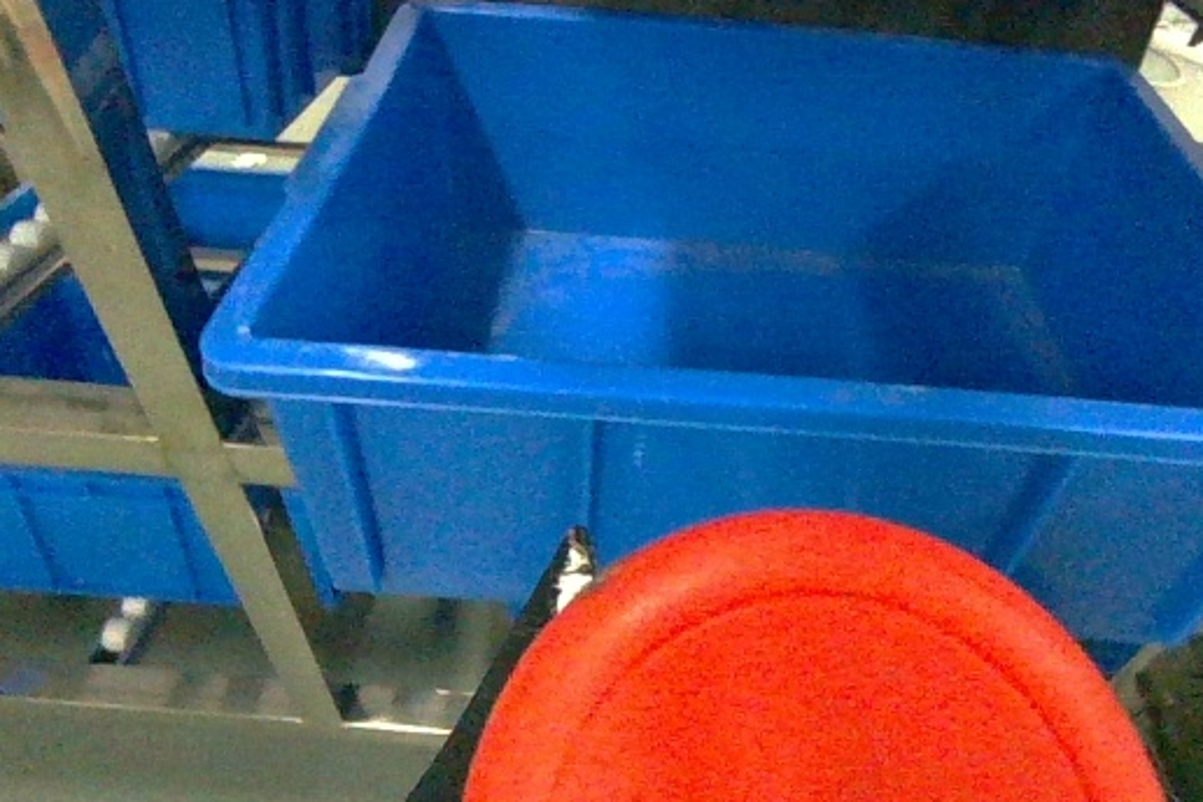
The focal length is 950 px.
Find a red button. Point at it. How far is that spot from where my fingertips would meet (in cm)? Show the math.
Where the fingertips would meet: pixel (741, 556), depth ≈ 10.0 cm
Red button: pixel (817, 737), depth ≈ 7.0 cm
Ahead = object depth - fingertip depth = 7.0 - 10.0 = -3.0 cm
Right of the fingertips ≈ 0.3 cm
Down from the fingertips ≈ 0.7 cm
Distance = √(ahead² + right² + down²) = √((-3.0)² + 0.3² + 0.7²) = 3.1 cm
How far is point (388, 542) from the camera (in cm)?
40.5
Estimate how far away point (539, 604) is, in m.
0.103
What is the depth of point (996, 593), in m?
0.063
